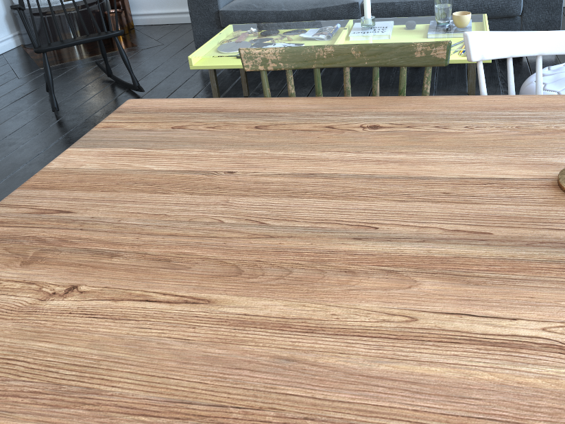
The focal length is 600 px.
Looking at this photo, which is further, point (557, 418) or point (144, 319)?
point (144, 319)

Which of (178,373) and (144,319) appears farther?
(144,319)

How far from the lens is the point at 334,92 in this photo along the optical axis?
3.36 meters

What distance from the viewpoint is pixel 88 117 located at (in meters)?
3.45

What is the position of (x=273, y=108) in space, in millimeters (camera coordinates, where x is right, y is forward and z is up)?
(-19, 1290, 224)

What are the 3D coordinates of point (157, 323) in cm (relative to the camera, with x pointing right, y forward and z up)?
(-15, 74, -13)

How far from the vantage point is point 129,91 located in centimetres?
377

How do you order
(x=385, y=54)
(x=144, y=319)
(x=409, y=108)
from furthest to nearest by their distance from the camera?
(x=385, y=54)
(x=409, y=108)
(x=144, y=319)

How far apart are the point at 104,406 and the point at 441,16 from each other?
8.70 ft

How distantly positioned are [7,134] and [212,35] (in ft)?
4.81

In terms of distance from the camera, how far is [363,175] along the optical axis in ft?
3.27

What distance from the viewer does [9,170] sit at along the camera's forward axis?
9.62 feet

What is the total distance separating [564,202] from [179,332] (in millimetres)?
563

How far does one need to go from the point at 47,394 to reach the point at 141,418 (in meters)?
0.12

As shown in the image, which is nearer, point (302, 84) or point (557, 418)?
point (557, 418)

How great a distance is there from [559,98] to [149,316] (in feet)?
2.91

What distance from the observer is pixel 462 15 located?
2808 millimetres

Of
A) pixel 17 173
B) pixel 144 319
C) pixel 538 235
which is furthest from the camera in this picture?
pixel 17 173

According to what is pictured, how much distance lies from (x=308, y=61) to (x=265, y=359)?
2.74 feet

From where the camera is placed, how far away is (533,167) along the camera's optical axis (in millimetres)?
952

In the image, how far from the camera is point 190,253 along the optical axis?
860 millimetres

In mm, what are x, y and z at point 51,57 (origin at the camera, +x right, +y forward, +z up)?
(-1822, 4719, 1217)

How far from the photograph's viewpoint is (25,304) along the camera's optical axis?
803mm
